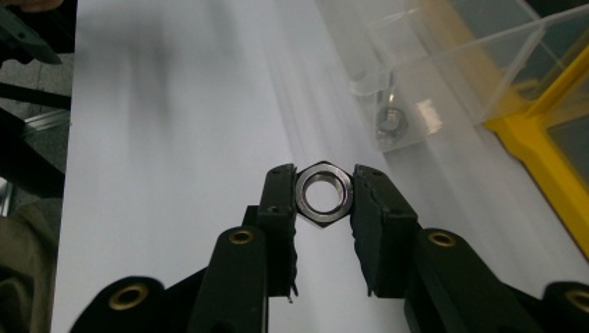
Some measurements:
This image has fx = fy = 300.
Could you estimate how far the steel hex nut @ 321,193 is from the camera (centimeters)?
21.3 cm or so.
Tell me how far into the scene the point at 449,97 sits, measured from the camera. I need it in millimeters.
It's 155 mm away.
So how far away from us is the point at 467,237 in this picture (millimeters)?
About 187 mm from the camera.
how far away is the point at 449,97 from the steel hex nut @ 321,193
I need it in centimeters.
Straight line: 10.0 cm.
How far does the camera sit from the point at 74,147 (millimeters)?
That's 269 mm.
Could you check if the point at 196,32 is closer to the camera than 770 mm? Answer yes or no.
yes
